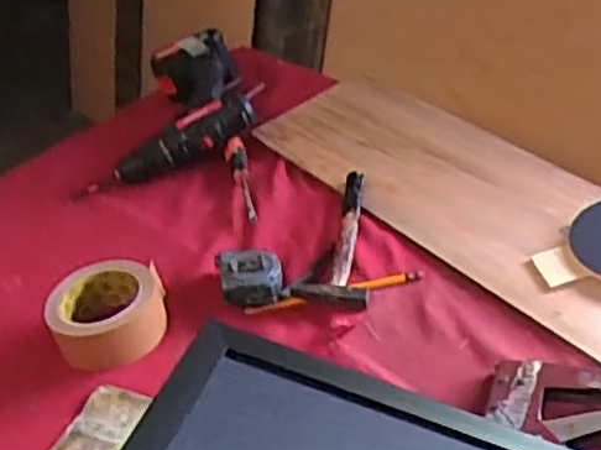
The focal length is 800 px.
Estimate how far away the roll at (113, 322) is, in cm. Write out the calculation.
Edge pixels: (43, 315), (167, 315)
Actual span: about 12.1 cm
Apparent span = 167 - 43 = 124 px
Depth = focal length * actual span / apparent span = 800 * 12.1 / 124 = 78.1 cm
